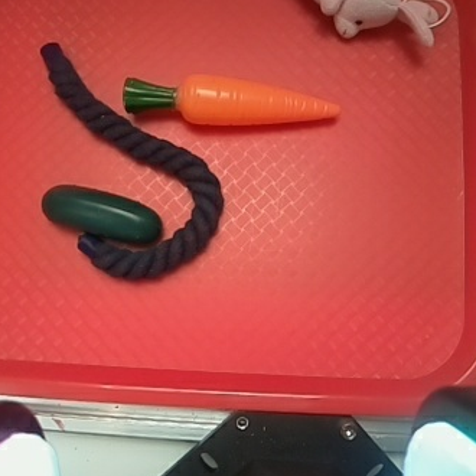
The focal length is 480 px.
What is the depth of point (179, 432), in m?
0.28
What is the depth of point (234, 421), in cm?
27.2
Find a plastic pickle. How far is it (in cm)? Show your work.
Position in the image: (101, 215)
Edges: (42, 199), (162, 229)
Size in the image = sqrt((162 - 42)^2 + (229 - 199)^2) = 124 px
True size ≈ 7.5 cm
Distance from the camera = focal length * true size / size in the image = 480 * 7.5 / 124 = 29.0 cm
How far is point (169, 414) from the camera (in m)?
0.28
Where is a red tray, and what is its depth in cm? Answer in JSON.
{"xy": [382, 310], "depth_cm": 28.2}
